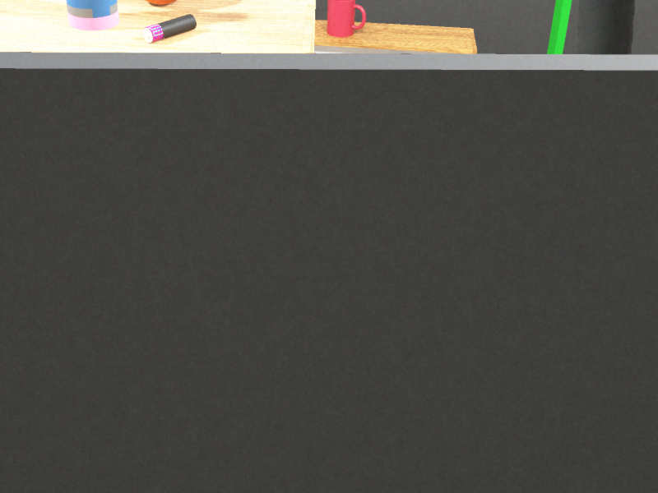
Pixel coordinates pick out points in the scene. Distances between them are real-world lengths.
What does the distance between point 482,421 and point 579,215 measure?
14.6 cm

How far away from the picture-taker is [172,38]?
1.08 meters

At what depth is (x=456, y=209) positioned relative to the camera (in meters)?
0.48

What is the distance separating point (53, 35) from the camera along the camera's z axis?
107.1 centimetres

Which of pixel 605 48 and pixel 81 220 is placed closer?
pixel 81 220

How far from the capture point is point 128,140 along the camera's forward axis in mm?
446

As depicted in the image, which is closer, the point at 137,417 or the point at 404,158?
the point at 404,158

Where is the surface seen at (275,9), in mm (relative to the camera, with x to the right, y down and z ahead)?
(-66, -294, 1173)

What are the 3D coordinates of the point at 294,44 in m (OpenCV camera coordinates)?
(-0.040, -0.229, 1.073)

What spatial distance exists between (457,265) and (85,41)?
0.70 meters

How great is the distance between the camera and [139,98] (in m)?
0.43

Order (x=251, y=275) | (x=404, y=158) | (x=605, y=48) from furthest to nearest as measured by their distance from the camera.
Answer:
(x=605, y=48) > (x=251, y=275) > (x=404, y=158)

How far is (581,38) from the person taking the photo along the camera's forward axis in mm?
899

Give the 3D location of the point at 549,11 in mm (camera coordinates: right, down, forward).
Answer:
(962, -1030, 4140)

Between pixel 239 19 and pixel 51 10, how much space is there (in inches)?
8.97

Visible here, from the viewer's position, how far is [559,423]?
1.866 feet

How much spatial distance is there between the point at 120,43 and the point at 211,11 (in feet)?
0.48

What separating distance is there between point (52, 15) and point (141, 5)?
0.11m

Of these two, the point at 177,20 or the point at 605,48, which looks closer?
the point at 605,48

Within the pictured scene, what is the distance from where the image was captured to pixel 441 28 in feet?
8.45

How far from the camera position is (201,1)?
3.904 feet

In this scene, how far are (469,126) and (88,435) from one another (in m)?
0.28

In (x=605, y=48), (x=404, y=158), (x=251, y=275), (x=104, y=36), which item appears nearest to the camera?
(x=404, y=158)
